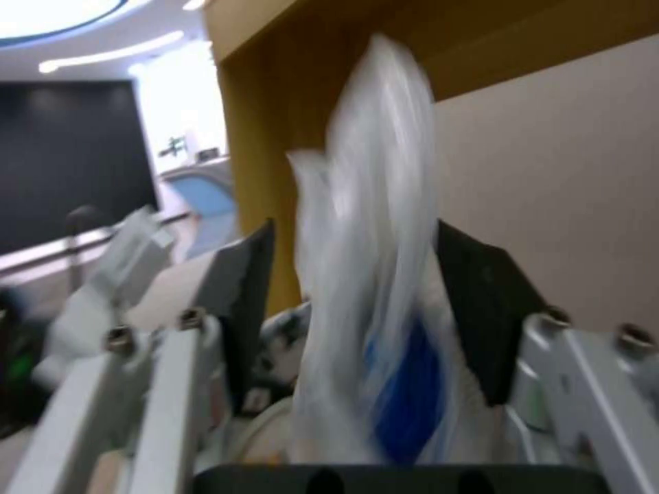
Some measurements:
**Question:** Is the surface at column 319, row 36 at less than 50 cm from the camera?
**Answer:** no

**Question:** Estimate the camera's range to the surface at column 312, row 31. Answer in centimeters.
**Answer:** 71.9 cm

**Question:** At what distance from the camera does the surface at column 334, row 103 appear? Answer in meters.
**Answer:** 0.761 m

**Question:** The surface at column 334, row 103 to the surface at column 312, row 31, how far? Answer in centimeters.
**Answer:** 12.1 cm

